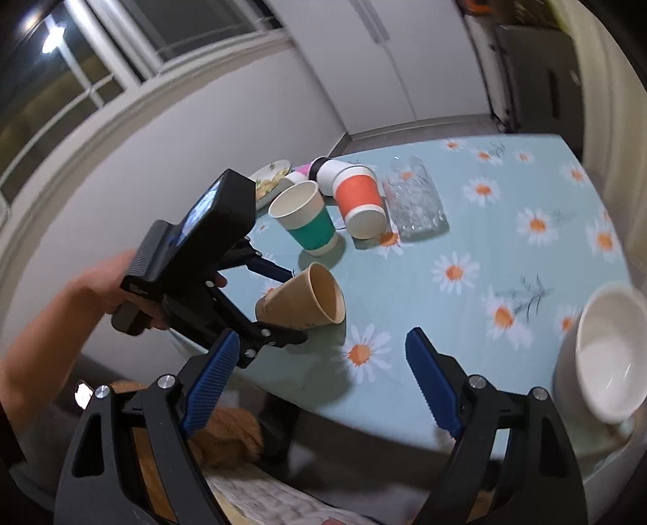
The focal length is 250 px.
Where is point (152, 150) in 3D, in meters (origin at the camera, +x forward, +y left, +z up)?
(0.638, 0.579, 0.407)

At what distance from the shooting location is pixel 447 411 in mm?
67

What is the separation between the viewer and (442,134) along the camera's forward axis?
1196mm

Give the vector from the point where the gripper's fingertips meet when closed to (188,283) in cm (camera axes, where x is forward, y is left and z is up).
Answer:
(3.5, 9.8, 2.5)

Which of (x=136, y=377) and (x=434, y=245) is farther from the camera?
(x=136, y=377)

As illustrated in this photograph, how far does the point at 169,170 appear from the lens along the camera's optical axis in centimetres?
70.8

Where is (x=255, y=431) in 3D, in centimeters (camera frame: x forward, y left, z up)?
(47.6, 15.1, -38.2)

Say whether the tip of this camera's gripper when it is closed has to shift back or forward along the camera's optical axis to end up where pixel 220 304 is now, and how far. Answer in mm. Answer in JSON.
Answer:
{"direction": "forward", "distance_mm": 61}

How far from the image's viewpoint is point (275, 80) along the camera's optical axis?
3.480 feet

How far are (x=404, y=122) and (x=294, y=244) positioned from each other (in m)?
1.447

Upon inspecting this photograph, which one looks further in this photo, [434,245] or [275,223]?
[275,223]

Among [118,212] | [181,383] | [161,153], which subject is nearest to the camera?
[181,383]

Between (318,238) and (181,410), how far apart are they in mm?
296

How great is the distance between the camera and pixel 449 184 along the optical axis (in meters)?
0.328

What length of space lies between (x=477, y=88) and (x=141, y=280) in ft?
5.513

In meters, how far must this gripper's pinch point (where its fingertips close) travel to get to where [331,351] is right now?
0.145

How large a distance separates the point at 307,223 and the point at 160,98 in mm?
857

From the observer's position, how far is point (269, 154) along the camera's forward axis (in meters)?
1.093

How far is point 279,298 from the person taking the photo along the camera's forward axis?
0.254m

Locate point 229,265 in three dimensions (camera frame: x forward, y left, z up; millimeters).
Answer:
(245, 93, 3)

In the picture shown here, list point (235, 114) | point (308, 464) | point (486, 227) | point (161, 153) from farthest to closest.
point (235, 114) → point (161, 153) → point (308, 464) → point (486, 227)

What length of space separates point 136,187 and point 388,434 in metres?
0.896

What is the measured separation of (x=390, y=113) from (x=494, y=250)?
1.514 meters

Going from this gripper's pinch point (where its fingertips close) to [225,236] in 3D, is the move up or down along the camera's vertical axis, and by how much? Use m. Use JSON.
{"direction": "up", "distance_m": 0.057}

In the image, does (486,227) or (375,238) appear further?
(375,238)

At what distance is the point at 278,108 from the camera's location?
1.100 meters

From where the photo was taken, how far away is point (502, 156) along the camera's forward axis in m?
0.306
